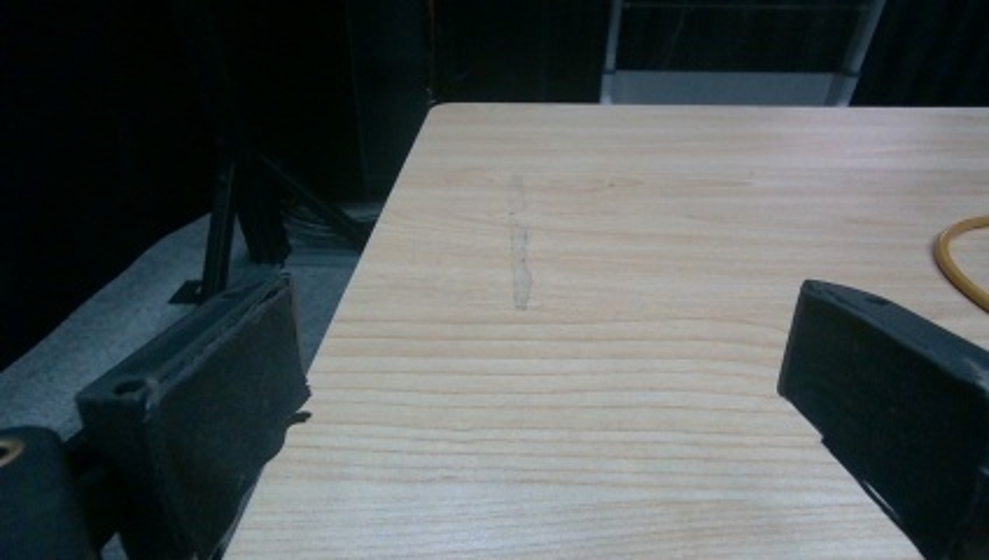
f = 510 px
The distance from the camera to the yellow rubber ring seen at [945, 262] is 24.7 cm.
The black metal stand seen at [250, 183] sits 123.6 cm from the camera.
